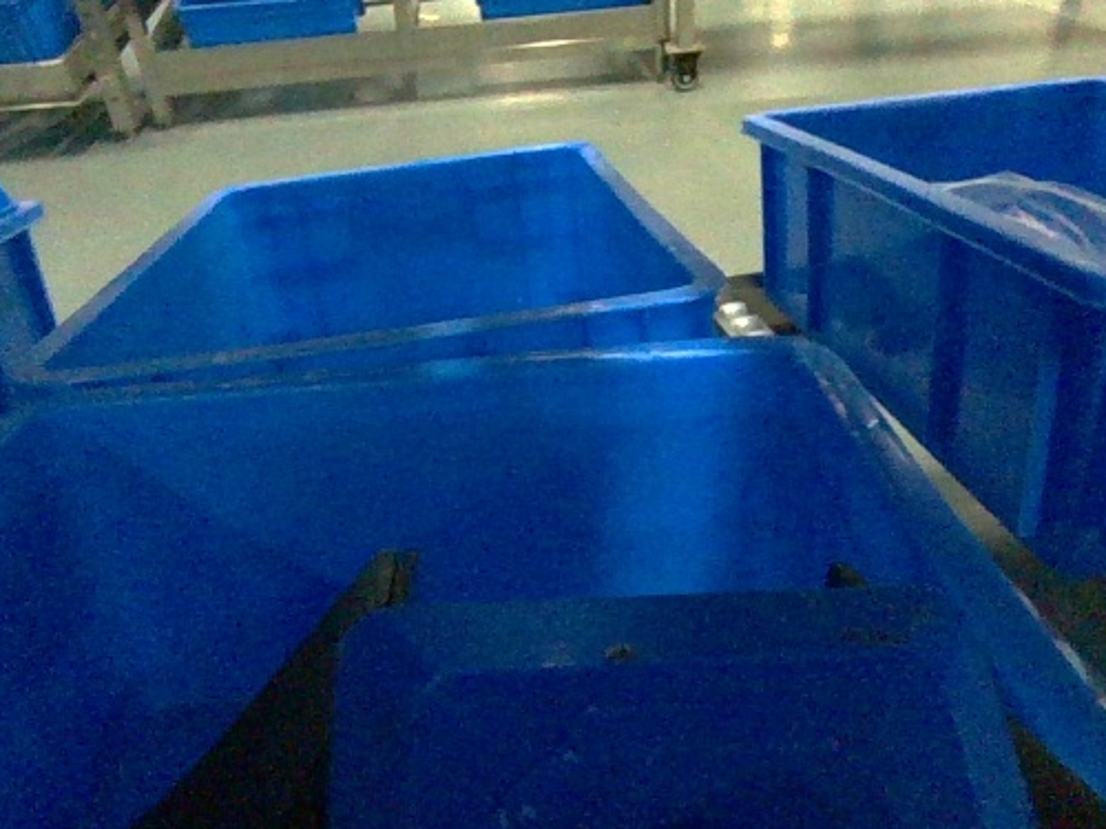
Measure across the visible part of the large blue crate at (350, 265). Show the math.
Actual size ≈ 34.5 cm
Edge pixels: (108, 287), (683, 237)
Apparent size = √((683 - 108)² + (287 - 237)²) = 577 px
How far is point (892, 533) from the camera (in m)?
0.256
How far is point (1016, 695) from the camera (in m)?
0.187
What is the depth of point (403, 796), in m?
0.063
